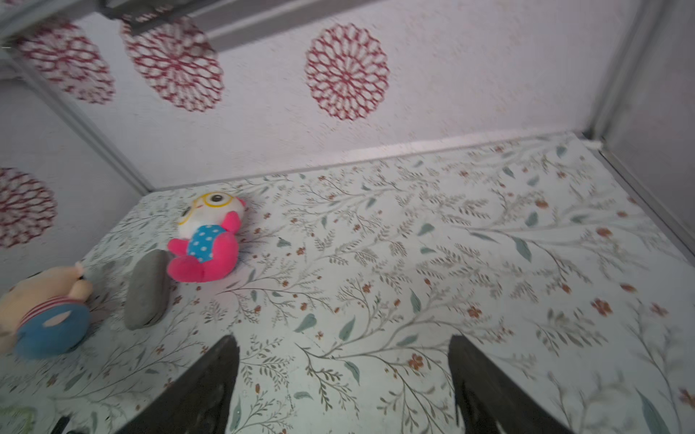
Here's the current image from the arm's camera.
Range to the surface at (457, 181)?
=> Approx. 454mm
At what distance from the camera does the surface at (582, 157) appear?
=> Approx. 413mm
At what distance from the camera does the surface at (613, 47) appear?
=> Approx. 401mm
